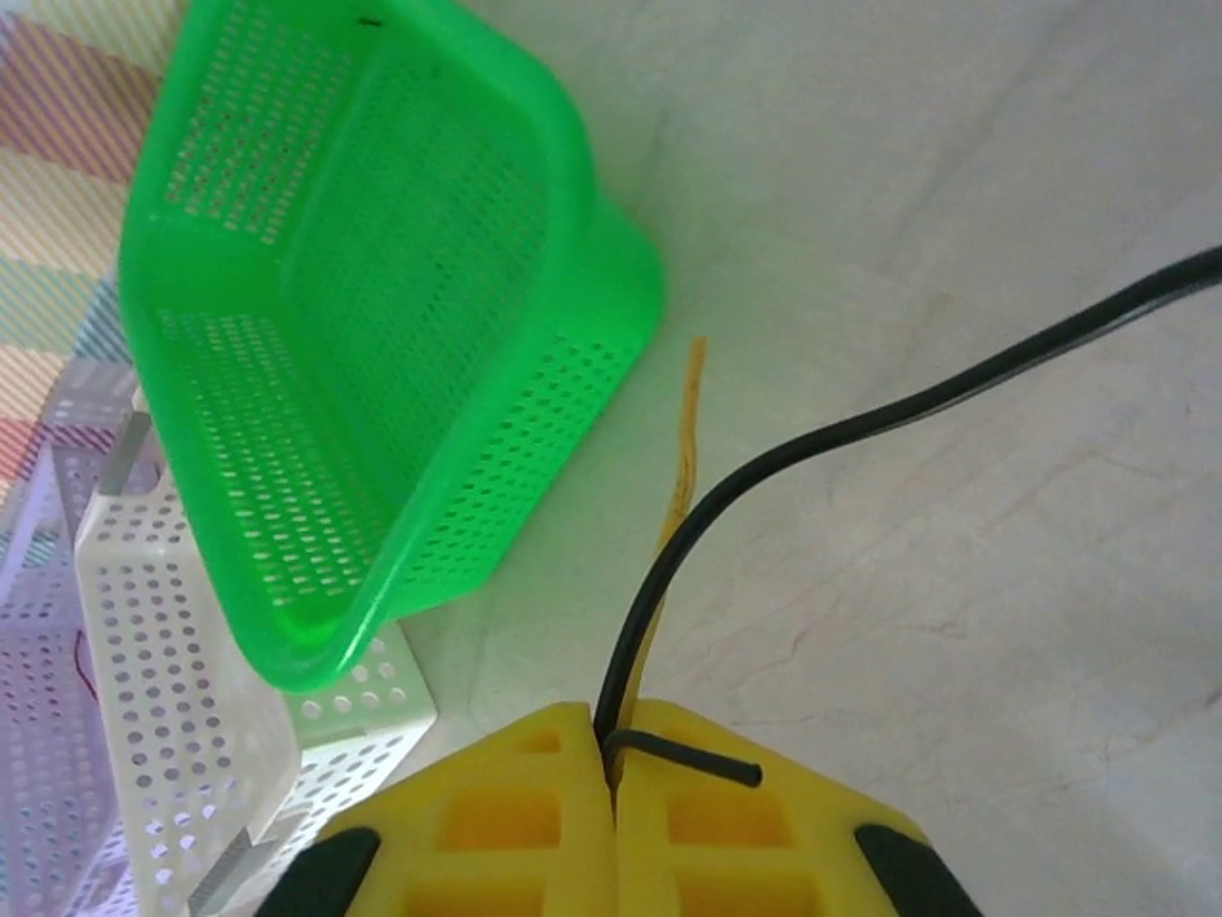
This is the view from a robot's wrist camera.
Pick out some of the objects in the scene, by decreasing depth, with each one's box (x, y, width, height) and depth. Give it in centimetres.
white plastic basket: [0, 447, 116, 470]; 65.0 cm
white plastic basket: [76, 413, 359, 504]; 48.5 cm
checkered cloth: [0, 0, 187, 531]; 45.6 cm
green plastic basket: [120, 0, 543, 690]; 44.5 cm

